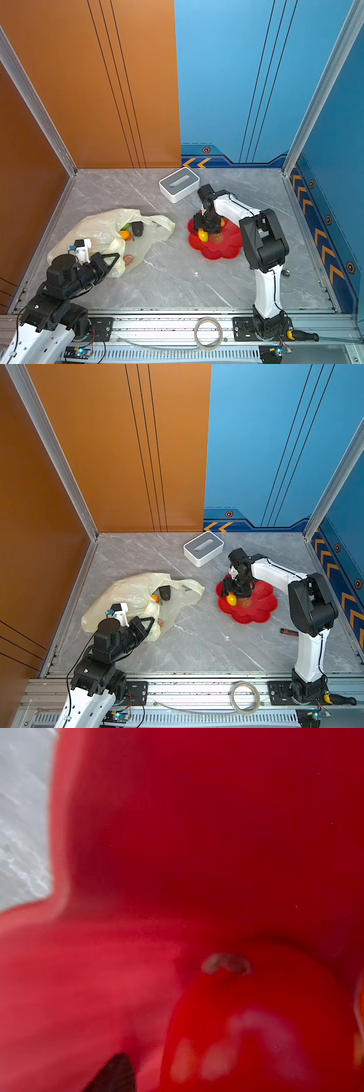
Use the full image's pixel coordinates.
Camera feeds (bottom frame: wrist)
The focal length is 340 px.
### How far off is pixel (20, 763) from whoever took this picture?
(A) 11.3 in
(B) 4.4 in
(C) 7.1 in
(B) 4.4 in

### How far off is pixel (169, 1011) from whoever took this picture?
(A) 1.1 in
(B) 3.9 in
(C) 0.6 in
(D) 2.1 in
(B) 3.9 in

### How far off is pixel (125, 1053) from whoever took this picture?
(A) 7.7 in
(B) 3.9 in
(B) 3.9 in

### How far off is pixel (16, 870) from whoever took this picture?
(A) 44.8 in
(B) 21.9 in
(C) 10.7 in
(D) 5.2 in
(D) 5.2 in

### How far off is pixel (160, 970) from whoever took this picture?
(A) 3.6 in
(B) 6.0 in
(A) 3.6 in

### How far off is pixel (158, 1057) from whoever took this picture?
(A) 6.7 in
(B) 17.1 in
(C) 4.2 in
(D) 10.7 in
(C) 4.2 in

